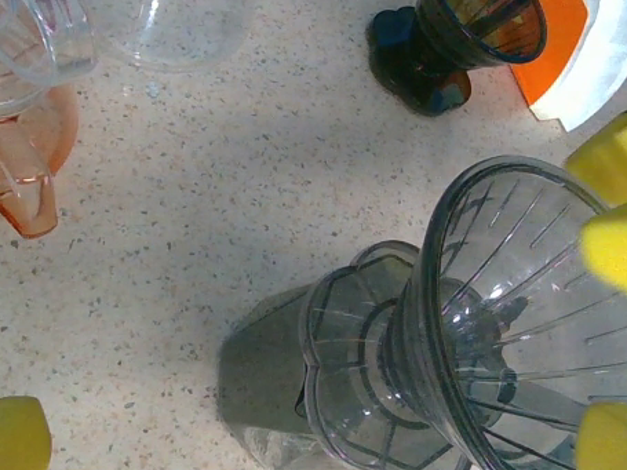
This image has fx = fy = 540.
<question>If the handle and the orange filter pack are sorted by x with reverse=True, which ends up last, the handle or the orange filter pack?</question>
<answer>the handle</answer>
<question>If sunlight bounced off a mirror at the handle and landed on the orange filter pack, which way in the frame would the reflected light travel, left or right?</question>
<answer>right</answer>
